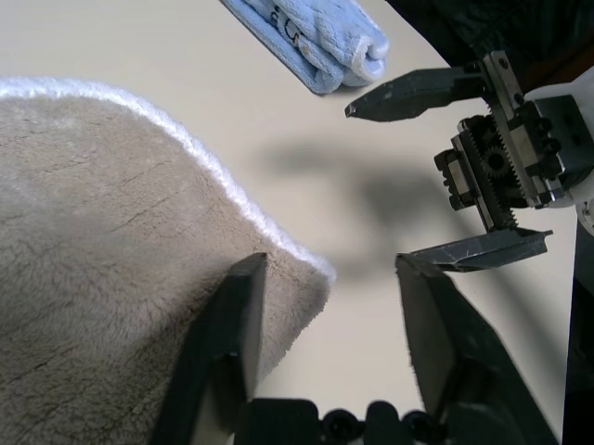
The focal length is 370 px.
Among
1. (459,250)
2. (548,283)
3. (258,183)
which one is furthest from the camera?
(548,283)

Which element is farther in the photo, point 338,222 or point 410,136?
point 410,136

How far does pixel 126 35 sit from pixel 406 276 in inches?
9.69

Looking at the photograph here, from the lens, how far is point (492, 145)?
7.91 inches

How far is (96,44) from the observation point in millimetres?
229

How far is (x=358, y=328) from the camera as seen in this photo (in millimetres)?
221

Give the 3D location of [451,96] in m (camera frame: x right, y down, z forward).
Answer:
(0.084, -0.070, 0.199)

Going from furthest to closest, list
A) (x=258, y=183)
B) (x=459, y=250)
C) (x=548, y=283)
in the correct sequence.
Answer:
(x=548, y=283)
(x=258, y=183)
(x=459, y=250)

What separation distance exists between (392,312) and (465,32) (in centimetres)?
78.2

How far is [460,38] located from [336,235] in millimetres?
762

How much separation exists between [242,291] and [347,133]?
0.251 meters

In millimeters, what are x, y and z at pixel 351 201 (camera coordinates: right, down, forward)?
(41, -17, 275)

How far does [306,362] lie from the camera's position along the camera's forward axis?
0.193 metres

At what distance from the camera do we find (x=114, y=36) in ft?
0.788

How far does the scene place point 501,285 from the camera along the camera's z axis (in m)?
0.322

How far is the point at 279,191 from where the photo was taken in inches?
9.64

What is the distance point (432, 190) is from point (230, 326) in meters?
0.299

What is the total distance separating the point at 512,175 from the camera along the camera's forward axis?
0.635ft

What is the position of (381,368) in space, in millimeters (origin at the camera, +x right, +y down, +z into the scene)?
(50, 84, 215)

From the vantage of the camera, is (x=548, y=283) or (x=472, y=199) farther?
(x=548, y=283)

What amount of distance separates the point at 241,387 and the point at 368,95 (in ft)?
0.497

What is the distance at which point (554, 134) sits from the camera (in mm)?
176

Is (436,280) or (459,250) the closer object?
(436,280)
